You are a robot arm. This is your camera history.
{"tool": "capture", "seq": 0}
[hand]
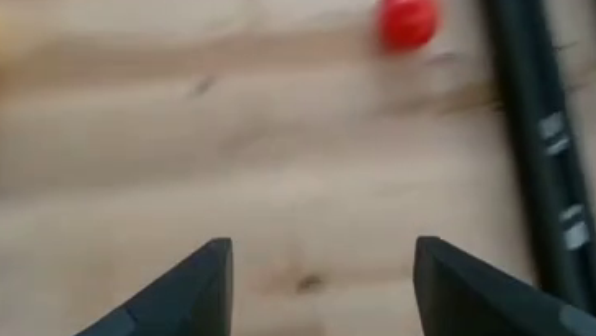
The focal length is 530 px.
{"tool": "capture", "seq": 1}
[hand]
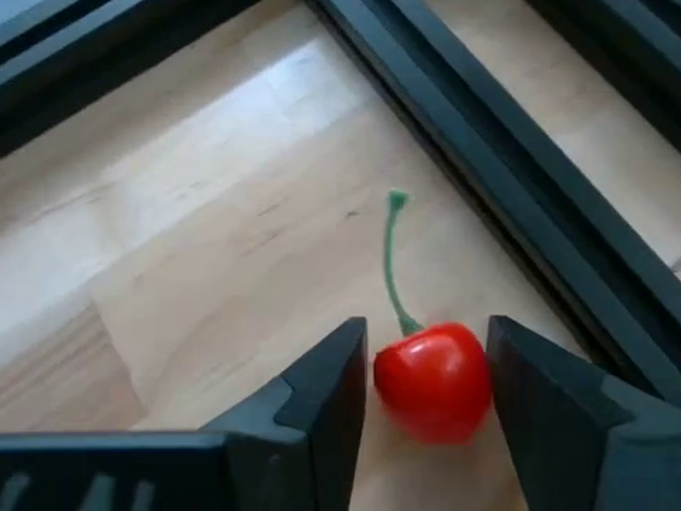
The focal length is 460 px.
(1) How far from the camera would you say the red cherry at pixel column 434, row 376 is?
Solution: Around 9.6 cm
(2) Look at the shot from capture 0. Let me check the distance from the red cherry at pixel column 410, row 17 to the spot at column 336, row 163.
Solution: Around 6.6 cm
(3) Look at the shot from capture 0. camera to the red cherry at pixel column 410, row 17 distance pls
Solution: Around 21.5 cm
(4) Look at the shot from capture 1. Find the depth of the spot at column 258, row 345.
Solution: Around 12.5 cm
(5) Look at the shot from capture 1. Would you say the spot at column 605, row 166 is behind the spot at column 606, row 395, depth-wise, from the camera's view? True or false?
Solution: True
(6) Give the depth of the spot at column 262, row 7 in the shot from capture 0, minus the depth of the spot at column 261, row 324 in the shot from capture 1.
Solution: 10.2 cm
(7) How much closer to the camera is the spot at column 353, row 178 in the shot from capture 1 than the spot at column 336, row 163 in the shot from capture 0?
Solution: 8.5 cm
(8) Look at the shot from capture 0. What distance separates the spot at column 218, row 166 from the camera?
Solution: Around 21.4 cm
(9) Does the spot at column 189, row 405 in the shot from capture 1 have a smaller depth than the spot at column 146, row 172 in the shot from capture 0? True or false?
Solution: True
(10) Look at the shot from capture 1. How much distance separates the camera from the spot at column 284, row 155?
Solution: Around 14.0 cm
